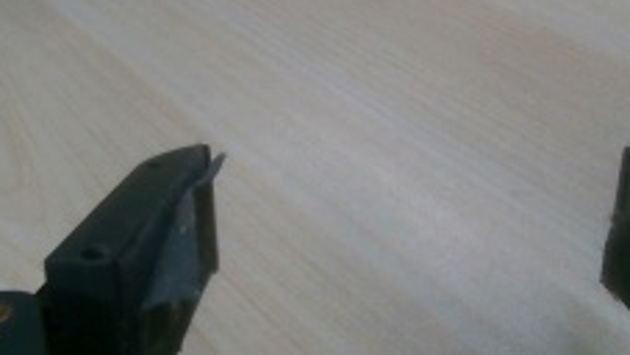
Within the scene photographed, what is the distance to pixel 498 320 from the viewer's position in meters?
0.128

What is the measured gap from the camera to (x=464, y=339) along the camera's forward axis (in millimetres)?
128

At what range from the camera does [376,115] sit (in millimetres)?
161

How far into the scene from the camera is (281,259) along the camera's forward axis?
14.7cm

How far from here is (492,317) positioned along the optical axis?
129mm

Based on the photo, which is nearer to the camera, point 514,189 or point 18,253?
point 514,189

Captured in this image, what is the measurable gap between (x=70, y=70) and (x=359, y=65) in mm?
95

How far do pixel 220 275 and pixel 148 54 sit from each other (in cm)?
8.3

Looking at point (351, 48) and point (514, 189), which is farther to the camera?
point (351, 48)

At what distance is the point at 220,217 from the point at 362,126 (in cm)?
4.4

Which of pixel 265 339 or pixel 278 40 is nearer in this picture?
pixel 265 339

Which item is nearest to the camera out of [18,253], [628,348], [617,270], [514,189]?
[617,270]

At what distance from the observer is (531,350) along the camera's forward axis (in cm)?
12.3

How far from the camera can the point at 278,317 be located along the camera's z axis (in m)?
0.140

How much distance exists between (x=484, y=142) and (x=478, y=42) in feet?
0.107

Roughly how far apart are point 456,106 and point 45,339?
0.386 feet

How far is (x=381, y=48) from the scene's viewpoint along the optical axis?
0.562 ft

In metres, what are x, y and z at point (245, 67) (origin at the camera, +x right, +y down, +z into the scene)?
(-0.020, -0.033, 0.180)

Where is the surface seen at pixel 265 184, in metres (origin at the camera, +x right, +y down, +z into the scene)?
(-0.013, 0.002, 0.158)

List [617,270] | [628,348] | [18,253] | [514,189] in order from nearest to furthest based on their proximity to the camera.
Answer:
[617,270] < [628,348] < [514,189] < [18,253]

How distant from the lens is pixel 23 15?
21.7 centimetres

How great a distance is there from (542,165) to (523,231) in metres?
0.018

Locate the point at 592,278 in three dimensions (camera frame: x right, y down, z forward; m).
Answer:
(0.060, 0.022, 0.127)
